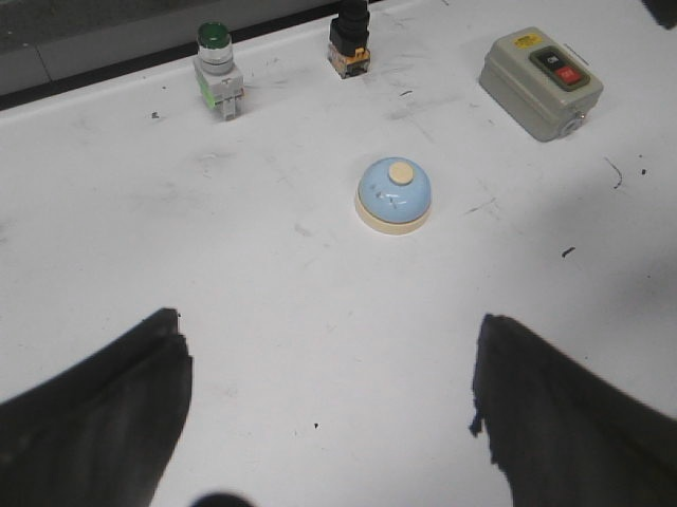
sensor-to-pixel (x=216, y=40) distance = 40.2 centimeters
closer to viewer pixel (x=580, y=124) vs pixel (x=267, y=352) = Pixel (x=267, y=352)
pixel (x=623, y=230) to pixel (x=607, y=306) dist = 8.0 centimeters
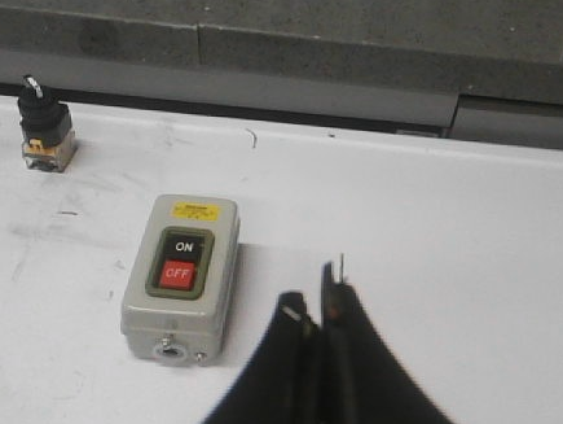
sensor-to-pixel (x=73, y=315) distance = 42.0 centimeters
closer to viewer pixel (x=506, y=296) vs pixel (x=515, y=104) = Pixel (x=506, y=296)
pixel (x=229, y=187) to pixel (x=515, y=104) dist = 25.5 centimeters
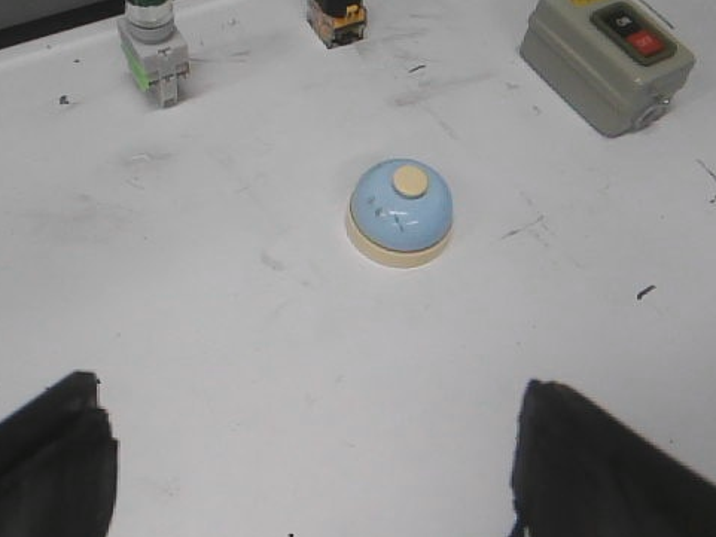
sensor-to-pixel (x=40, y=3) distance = 47.0 centimeters
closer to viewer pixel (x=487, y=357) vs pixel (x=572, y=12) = Pixel (x=487, y=357)
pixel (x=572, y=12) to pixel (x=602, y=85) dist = 5.2 centimeters
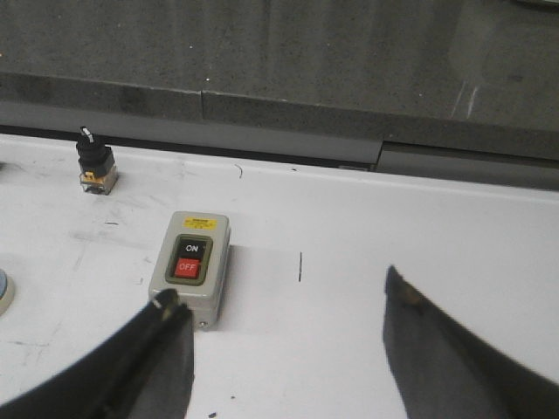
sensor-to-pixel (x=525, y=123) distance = 49.8 centimeters
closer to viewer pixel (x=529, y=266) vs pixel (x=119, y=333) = Pixel (x=119, y=333)
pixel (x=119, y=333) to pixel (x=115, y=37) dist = 57.2 centimeters
